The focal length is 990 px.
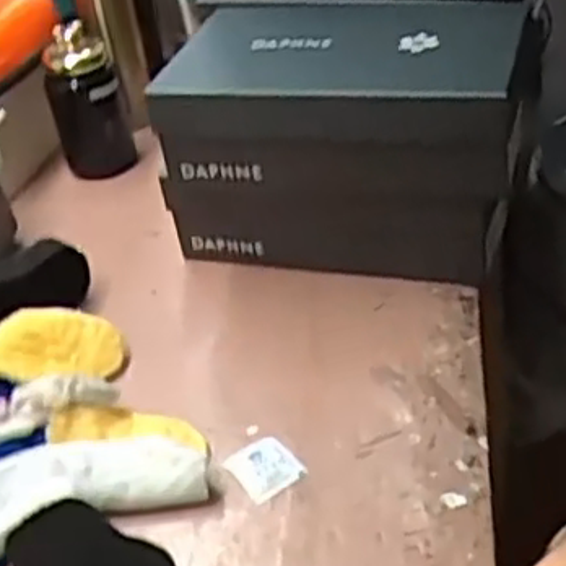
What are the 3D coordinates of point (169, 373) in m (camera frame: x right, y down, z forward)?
(-0.093, 0.074, 0.829)

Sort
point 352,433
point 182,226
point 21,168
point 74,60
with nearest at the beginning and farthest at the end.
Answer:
point 352,433, point 182,226, point 74,60, point 21,168

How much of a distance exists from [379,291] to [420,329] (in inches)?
2.90

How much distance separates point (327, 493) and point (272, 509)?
0.040 metres

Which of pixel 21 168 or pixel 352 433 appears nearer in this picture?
pixel 352 433

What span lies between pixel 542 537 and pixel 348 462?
45.4 centimetres

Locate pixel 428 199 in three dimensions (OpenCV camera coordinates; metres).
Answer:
(0.116, -0.067, 0.784)

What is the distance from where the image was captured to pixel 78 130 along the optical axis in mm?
1124

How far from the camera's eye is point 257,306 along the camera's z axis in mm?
902

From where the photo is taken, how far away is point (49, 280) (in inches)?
34.70

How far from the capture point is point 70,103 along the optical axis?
1068mm

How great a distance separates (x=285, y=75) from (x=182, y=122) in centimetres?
9.3

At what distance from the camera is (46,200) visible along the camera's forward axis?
103.5cm

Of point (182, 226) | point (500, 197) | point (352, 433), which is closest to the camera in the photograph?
point (352, 433)

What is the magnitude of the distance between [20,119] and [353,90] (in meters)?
0.504

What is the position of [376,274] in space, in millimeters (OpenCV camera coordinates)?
(83, -8, 881)

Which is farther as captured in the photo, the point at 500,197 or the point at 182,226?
the point at 182,226

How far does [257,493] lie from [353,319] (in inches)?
7.80

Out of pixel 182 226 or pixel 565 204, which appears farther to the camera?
pixel 565 204

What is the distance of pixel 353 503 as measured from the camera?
2.235 ft

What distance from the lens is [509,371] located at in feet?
3.508

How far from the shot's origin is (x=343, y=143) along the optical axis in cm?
79.5

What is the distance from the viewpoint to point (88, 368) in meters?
0.820
